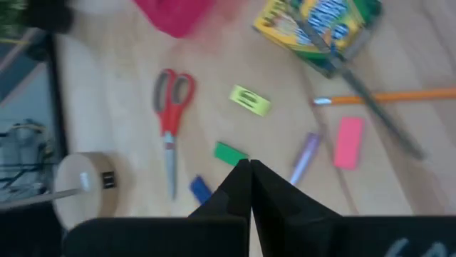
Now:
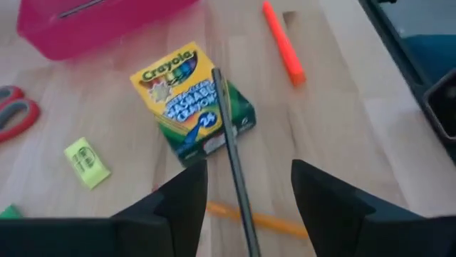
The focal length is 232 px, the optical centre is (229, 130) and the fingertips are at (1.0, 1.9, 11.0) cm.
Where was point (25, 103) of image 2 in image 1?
[183, 77]
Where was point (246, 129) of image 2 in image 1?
[376, 24]
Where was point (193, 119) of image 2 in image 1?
[326, 37]
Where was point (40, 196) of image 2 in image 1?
[231, 131]
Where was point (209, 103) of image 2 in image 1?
[336, 17]
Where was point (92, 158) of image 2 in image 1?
[252, 96]
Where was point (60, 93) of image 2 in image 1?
[197, 60]
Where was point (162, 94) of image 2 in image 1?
[288, 27]
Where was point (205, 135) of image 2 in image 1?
[343, 45]
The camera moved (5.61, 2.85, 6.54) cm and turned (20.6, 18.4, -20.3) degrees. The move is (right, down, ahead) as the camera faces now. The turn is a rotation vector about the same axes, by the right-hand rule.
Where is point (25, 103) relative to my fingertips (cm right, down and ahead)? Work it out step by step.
Match in image 1: (183, 77)
Lens distortion: small
Corrected for the turn = (183, 77) rotated by (-20.6, -18.4, 20.3) degrees = (110, 131)
Disparity in x = 110 − 25 = 85 px
Pixels from centre = 110 − 229 = -119 px
Depth = (focal length × move right − pixels from centre × move ahead) ÷ disparity = (232 × 5.61 − (-119) × 6.54) ÷ 85 = (1301.52 − (-778.26)) ÷ 85 = 2079.78 ÷ 85 = 24.5 cm
Right of the camera ≈ -22.0 cm
Down from the camera ≈ -2.9 cm
From the fingertips = (right, down, depth) − fingertips = (-22.0, -2.9, 24.5) − (1.0, 1.9, 11.0) = (-23.0, -4.8, 13.5) cm
Between the fingers? no
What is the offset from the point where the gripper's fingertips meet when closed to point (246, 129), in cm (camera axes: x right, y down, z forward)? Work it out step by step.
Match in image 1: (376, 24)
Lens distortion: small
Corrected for the turn = (376, 24) rotated by (-20.6, -18.4, 20.3) degrees = (291, 155)
Disparity in x = 291 − 246 = 45 px
Pixels from centre = 291 − 229 = 62 px
Depth = (focal length × move right − pixels from centre × move ahead) ÷ disparity = (232 × 5.61 − 62 × 6.54) ÷ 45 = (1301.52 − 405.48) ÷ 45 = 896.04 ÷ 45 = 19.9 cm
Right of the camera = (x − centre x) × depth ÷ focal length = (246 − 229) × 19.9 ÷ 232 = 1.5 cm
Down from the camera = (y − centre y) × depth ÷ focal length = (129 − 130) × 19.9 ÷ 232 = -0.1 cm
From the fingertips = (right, down, depth) − fingertips = (1.5, -0.1, 19.9) − (1.0, 1.9, 11.0) = (0.5, -2.0, 8.9) cm
Between the fingers? no
